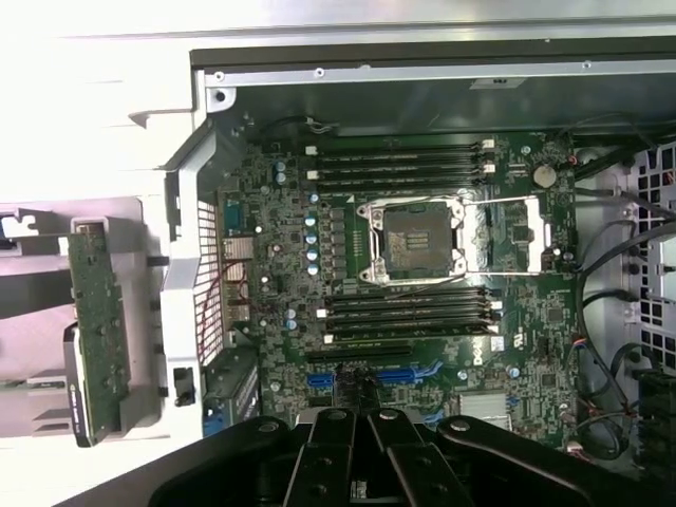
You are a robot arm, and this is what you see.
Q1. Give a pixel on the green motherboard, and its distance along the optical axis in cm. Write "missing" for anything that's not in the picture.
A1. (423, 318), 36.0 centimeters

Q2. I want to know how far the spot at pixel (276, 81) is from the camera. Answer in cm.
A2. 20.6 centimeters, roughly.

